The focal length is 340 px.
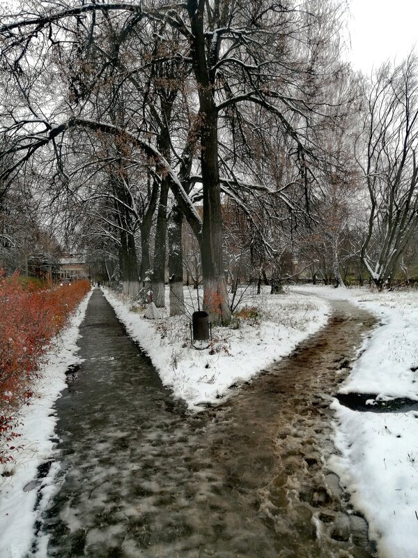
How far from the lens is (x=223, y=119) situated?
12164mm

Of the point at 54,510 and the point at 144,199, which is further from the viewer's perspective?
the point at 144,199

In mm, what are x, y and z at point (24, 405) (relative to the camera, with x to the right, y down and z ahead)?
(-3095, 2124, 5680)

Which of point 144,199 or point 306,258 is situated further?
point 306,258

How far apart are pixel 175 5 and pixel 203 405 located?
8279 millimetres

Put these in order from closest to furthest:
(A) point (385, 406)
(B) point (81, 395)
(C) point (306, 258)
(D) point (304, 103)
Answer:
(A) point (385, 406) < (B) point (81, 395) < (D) point (304, 103) < (C) point (306, 258)

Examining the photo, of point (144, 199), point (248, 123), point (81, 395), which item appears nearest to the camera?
point (81, 395)

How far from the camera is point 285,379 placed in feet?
22.0

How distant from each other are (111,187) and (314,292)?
18.7m

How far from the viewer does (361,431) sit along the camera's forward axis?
421cm

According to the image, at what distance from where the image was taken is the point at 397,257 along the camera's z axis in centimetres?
2172

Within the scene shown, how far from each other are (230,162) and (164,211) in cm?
358

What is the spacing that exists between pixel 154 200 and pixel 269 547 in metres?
15.5

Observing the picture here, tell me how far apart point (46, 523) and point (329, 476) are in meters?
2.78

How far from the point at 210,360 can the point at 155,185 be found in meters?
11.1

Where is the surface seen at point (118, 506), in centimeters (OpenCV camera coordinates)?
(-85, 214, 318)

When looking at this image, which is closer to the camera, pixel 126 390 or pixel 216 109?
pixel 126 390

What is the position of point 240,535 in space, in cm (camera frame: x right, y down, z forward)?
(26, 211, 279)

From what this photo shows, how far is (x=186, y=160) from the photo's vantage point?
494 inches

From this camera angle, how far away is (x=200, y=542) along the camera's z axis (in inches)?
107

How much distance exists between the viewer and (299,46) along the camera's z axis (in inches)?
409

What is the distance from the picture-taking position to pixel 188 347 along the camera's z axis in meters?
8.20

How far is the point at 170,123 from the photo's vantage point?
12047 millimetres
